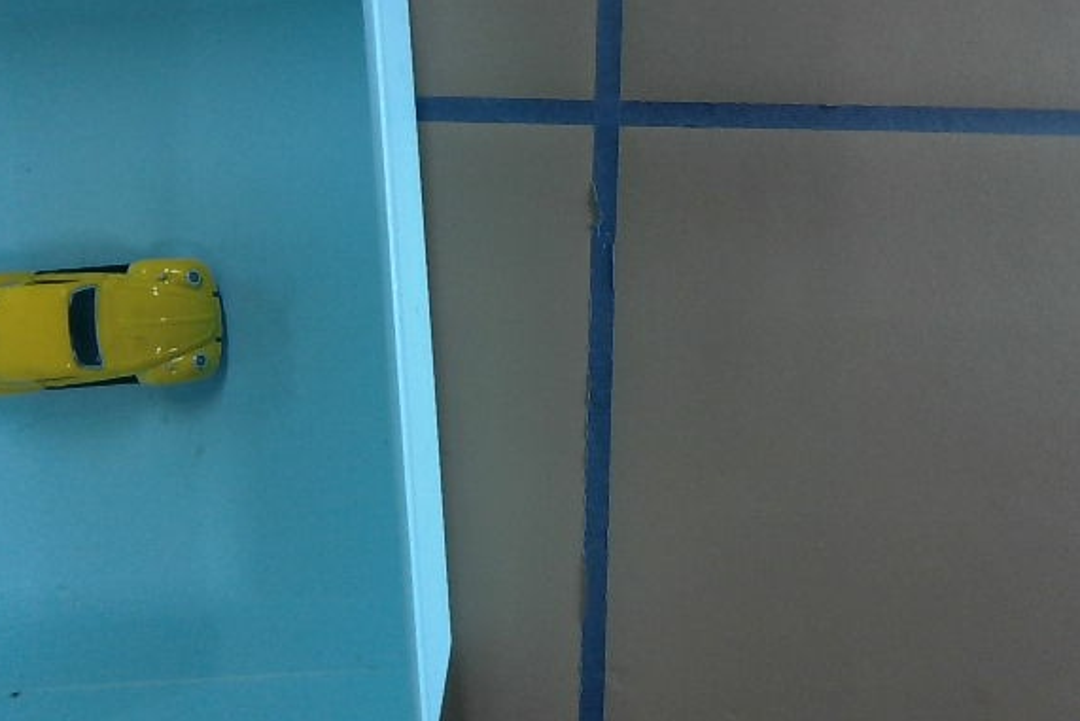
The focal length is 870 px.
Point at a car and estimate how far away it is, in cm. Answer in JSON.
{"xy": [140, 322], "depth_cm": 32.7}
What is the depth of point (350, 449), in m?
0.356
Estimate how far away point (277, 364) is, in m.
0.355
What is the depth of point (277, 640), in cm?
35.7
